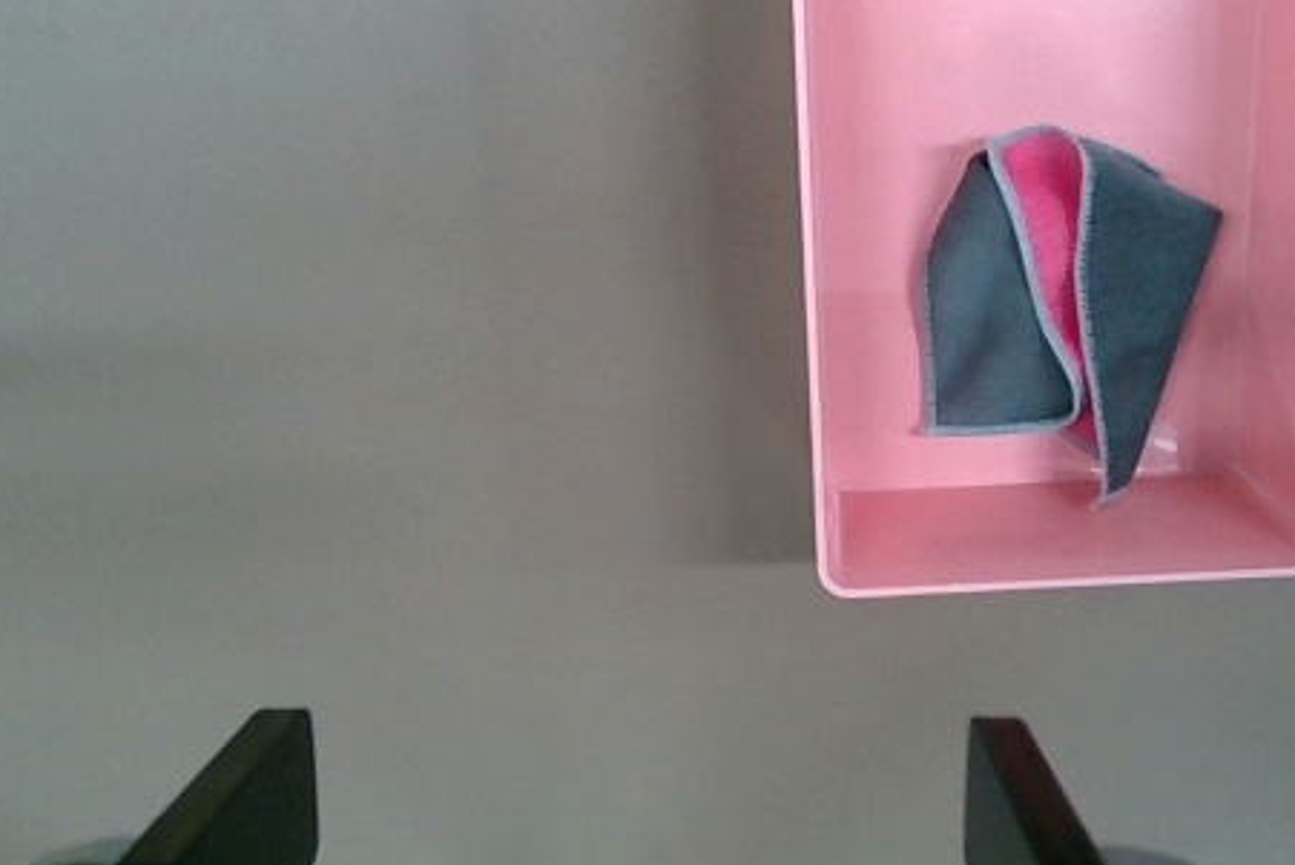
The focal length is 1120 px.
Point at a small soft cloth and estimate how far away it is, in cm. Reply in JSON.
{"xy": [1066, 262], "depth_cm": 54.1}
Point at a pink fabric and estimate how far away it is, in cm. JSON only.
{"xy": [1046, 168], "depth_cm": 53.3}
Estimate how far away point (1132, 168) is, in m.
0.532
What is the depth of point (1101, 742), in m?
0.639
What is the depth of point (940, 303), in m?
0.566
